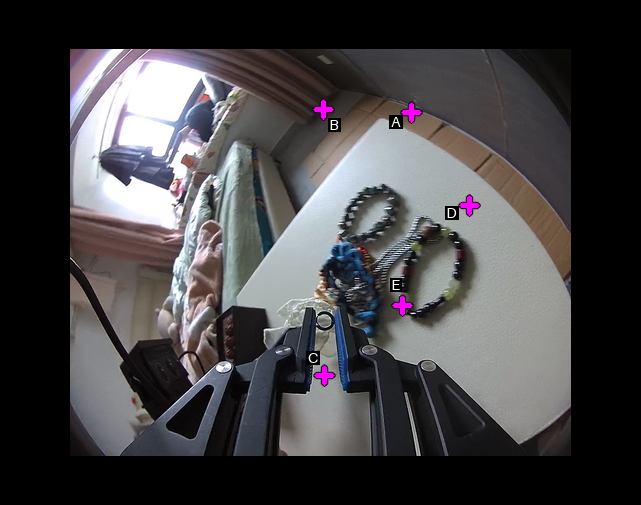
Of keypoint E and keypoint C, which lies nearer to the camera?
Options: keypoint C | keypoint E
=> keypoint E
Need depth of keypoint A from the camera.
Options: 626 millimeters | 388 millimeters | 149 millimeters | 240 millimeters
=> 626 millimeters
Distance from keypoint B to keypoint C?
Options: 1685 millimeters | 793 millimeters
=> 1685 millimeters
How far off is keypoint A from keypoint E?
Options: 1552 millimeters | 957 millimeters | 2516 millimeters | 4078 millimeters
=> 957 millimeters
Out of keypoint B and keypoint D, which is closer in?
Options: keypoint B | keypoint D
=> keypoint D
